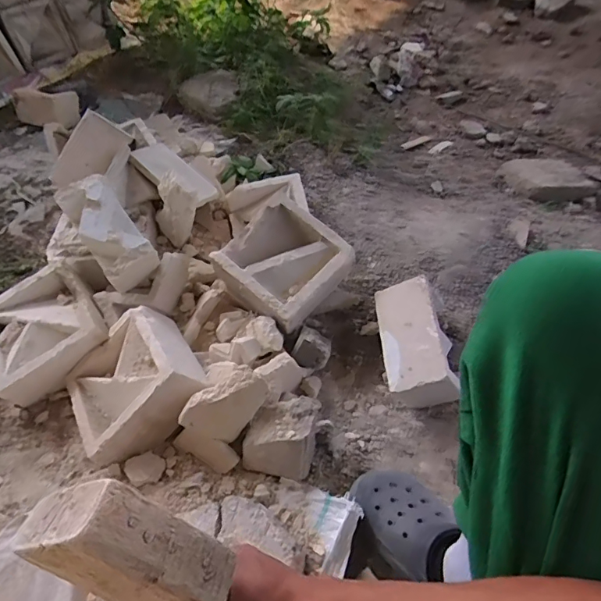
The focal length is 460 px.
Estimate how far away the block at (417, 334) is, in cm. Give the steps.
Opposite edges: (403, 281), (428, 406)
Physical size ≈ 22.7 cm
Apparent size = √((428 - 403)² + (406 - 281)²) = 127 px
Depth = focal length · physical size / apparent size = 460 · 22.7 / 127 = 82.2 cm
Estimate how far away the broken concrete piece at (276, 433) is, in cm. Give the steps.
Opposite edges: (297, 397), (297, 481)
Physical size ≈ 13.6 cm
Apparent size = 481 - 397 = 84 px
Depth = focal length · physical size / apparent size = 460 · 13.6 / 84 = 74.5 cm
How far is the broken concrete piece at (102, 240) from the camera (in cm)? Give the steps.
Opposite edges: (71, 183), (141, 284)
Physical size ≈ 23.5 cm
Apparent size = √((141 - 71)² + (284 - 183)²) = 123 px
Depth = focal length · physical size / apparent size = 460 · 23.5 / 123 = 87.9 cm
